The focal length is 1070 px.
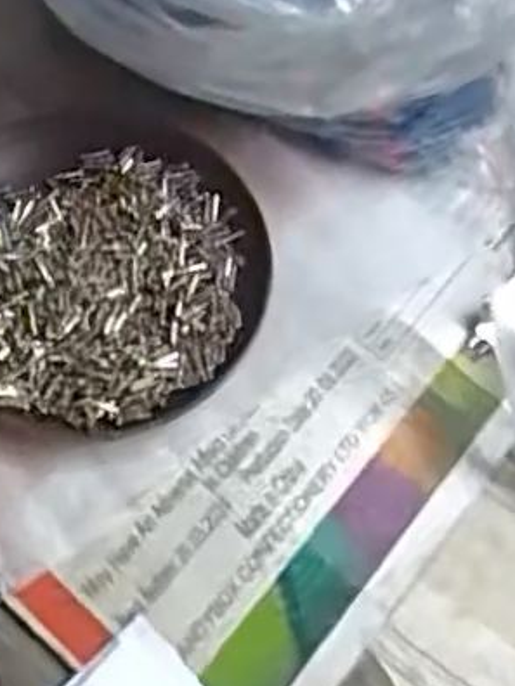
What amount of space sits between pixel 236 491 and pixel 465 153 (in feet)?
0.48

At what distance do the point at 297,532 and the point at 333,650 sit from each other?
0.03 metres

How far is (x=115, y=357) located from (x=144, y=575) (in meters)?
0.07

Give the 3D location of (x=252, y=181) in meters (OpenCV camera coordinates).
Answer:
(-0.002, -0.057, 0.376)

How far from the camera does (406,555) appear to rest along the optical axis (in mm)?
341

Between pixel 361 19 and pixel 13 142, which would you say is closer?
pixel 361 19

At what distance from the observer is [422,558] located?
34.1 cm

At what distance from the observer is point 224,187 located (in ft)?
1.23

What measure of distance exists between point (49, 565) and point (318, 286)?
0.13m

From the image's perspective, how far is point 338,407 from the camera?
1.176 ft

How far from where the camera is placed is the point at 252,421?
1.157 feet

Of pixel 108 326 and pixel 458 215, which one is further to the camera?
pixel 458 215

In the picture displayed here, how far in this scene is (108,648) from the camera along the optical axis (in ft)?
1.05

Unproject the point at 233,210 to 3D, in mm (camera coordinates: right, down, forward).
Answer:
(-8, -46, 370)

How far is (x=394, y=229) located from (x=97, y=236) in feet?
0.34

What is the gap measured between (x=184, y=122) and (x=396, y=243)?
0.282ft

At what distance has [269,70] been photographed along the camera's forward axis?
0.34 m

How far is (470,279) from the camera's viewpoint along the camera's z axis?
375mm

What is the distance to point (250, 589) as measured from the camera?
334 mm

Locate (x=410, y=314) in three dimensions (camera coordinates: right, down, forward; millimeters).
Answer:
(51, -11, 370)
